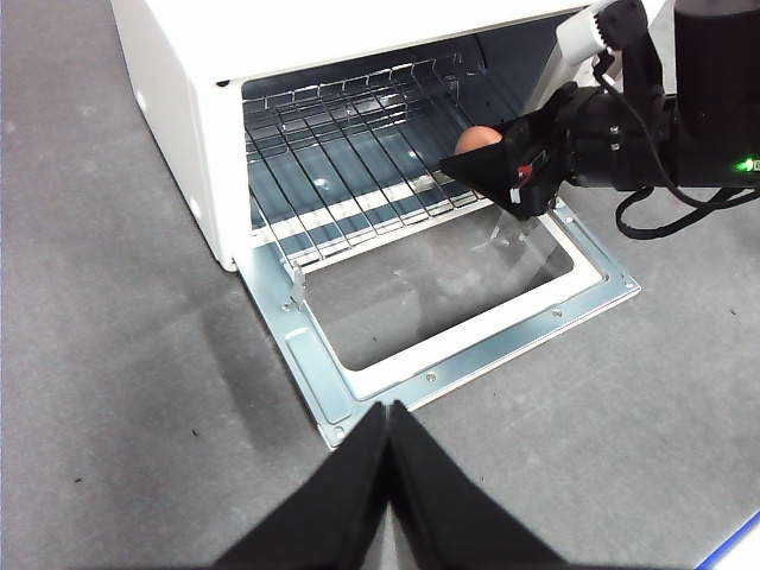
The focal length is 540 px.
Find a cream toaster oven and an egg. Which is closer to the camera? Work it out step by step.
Cream toaster oven: at (304, 119), depth ≈ 52.7 cm
Egg: at (476, 137), depth ≈ 43.7 cm
Depths: 43.7 < 52.7
Closer to the camera: egg
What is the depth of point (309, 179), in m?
0.492
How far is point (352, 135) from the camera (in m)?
0.530
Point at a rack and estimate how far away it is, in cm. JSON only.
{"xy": [344, 153], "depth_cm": 51.8}
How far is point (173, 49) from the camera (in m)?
0.278
